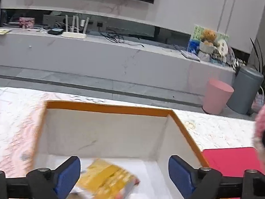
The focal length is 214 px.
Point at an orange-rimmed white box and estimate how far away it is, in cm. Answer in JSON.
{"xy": [108, 109], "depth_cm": 34.1}
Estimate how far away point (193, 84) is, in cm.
181.1
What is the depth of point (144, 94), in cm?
165.9
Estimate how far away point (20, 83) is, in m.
1.437
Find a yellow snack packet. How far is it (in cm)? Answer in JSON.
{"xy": [105, 182], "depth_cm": 27.6}
